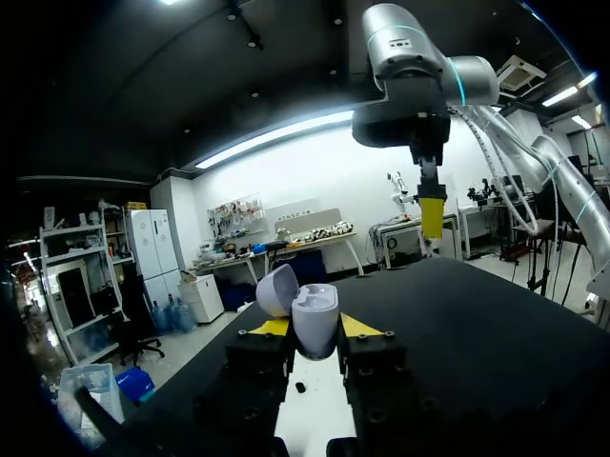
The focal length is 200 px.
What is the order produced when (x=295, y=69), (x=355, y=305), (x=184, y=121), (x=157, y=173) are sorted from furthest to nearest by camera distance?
(x=157, y=173)
(x=184, y=121)
(x=295, y=69)
(x=355, y=305)

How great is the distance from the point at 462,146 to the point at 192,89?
14.469ft

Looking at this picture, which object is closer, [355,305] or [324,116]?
[355,305]

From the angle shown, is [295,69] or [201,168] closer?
[295,69]

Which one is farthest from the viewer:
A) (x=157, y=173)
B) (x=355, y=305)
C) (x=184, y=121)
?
(x=157, y=173)

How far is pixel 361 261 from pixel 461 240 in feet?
5.464

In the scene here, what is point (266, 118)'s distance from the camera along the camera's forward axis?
2.699m

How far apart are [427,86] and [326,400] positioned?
0.361 meters

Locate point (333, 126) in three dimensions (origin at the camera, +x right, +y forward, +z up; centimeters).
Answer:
(23.6, 296.4, 188.8)

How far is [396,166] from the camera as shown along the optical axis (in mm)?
2829

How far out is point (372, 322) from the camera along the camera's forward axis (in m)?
0.357

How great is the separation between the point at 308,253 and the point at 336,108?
7.199 ft

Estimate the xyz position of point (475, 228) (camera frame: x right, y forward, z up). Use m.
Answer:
(2.647, 2.656, 0.196)

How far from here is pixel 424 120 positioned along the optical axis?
0.455ft

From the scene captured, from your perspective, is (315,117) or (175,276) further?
(175,276)

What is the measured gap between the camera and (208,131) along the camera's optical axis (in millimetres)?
2804

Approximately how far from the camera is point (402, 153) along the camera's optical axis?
2.800 meters

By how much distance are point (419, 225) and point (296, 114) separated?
7.737 feet

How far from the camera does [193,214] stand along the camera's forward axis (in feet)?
11.059

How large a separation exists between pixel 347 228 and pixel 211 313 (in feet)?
7.360

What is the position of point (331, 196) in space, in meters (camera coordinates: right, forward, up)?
(0.189, 3.058, 0.664)

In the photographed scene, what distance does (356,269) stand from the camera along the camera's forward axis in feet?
10.157

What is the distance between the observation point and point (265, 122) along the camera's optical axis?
2.702m
